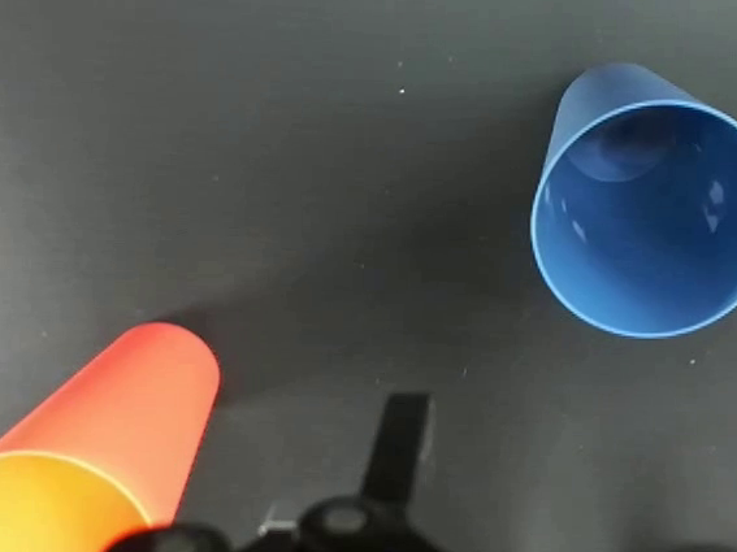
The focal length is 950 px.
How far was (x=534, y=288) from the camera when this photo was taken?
0.508 meters

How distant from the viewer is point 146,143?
1.657 feet

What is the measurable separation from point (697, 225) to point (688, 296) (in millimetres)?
49

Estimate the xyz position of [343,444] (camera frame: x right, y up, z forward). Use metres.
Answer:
(-0.013, -0.100, 0.565)

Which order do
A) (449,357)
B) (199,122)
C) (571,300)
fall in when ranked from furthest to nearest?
(449,357), (199,122), (571,300)

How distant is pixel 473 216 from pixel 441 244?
24 millimetres

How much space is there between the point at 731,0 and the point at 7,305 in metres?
0.409

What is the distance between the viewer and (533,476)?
55.7 centimetres

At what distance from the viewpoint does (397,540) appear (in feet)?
0.367

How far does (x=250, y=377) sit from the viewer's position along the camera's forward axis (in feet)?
1.815

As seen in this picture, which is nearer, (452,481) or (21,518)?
(21,518)

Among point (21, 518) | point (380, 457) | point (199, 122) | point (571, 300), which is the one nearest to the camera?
point (380, 457)

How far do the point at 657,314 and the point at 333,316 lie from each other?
218mm

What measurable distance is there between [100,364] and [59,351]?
3.19 inches

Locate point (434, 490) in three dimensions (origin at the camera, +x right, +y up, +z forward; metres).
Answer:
(0.040, -0.130, 0.570)

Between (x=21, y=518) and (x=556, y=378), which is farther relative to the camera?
(x=556, y=378)

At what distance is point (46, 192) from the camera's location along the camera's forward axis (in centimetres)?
52.3

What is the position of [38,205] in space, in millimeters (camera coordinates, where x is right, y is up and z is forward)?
(-167, 35, 527)

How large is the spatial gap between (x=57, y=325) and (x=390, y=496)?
0.462 metres

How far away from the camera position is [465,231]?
50.0cm

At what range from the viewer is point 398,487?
4.99 inches

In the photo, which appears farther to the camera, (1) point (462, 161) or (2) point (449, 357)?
(2) point (449, 357)

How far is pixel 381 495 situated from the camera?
0.125 m
